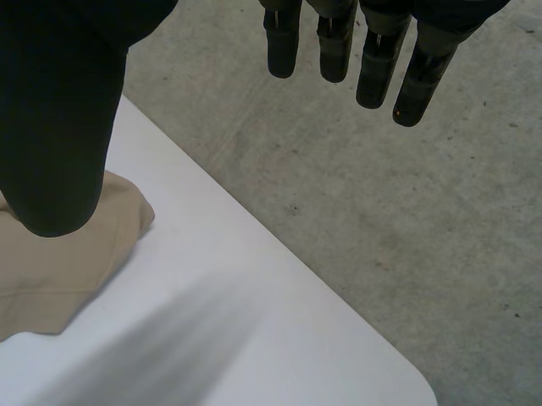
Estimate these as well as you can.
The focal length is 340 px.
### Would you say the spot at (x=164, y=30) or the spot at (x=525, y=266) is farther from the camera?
the spot at (x=164, y=30)

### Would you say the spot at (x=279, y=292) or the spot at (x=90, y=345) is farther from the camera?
the spot at (x=279, y=292)

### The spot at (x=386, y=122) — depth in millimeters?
about 622 mm

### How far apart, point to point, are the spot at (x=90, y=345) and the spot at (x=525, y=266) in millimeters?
about 675 mm

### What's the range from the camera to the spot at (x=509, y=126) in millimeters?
about 559 mm

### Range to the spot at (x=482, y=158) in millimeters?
about 579 mm

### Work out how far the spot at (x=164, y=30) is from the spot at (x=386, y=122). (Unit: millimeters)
about 528 mm

